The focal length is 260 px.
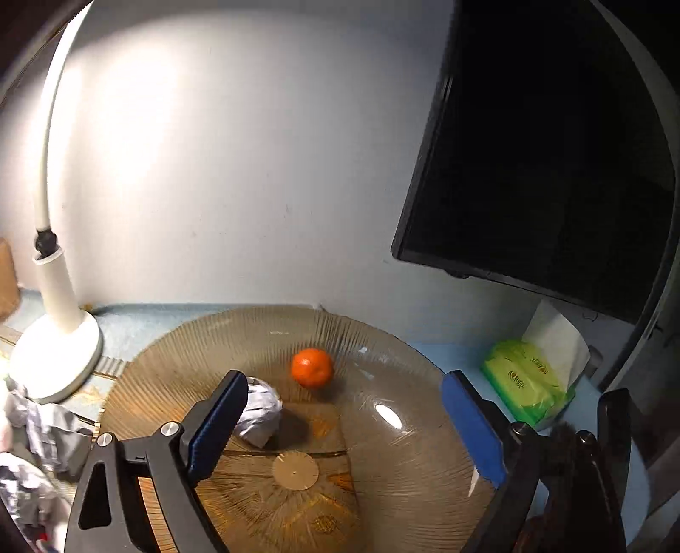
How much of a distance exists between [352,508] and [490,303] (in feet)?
1.14

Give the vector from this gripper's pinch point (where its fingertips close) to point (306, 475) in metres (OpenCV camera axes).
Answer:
(-0.031, 0.106, 0.049)

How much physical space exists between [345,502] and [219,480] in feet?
0.33

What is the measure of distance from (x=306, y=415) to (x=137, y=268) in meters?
0.26

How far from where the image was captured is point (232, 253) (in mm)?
266

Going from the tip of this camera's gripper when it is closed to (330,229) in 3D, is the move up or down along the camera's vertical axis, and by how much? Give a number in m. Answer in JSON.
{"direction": "up", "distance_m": 0.112}

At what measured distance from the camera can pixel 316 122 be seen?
0.692ft

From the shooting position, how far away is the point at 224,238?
10.05 inches

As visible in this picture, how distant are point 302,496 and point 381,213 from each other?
281mm

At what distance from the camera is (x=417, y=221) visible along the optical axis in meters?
0.17

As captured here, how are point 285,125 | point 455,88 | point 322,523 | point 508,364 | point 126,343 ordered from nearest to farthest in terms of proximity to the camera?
point 455,88 → point 322,523 → point 285,125 → point 126,343 → point 508,364

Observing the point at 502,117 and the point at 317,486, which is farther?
the point at 317,486

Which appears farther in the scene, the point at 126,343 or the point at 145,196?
the point at 126,343

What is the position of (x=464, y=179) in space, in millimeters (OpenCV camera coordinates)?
(85, -84, 155)

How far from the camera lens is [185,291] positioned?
0.28 meters

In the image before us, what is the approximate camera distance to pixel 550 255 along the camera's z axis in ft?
0.65

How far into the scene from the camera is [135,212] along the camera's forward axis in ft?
0.70

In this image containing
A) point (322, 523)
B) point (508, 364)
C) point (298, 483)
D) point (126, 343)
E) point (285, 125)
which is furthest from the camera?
point (508, 364)

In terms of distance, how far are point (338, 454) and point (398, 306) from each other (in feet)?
0.67

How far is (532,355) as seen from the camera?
30.3cm

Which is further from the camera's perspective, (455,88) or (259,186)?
(259,186)

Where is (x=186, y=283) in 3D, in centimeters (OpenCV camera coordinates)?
(-18.6, -2.0, 27.1)

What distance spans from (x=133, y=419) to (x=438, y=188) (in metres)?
0.26

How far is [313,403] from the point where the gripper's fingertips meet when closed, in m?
0.12

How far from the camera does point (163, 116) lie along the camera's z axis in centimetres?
16.8

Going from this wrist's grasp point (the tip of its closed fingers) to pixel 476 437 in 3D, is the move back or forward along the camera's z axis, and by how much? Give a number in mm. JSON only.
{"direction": "back", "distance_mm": 54}

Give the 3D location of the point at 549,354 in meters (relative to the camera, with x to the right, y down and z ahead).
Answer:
(0.292, 0.077, 0.280)
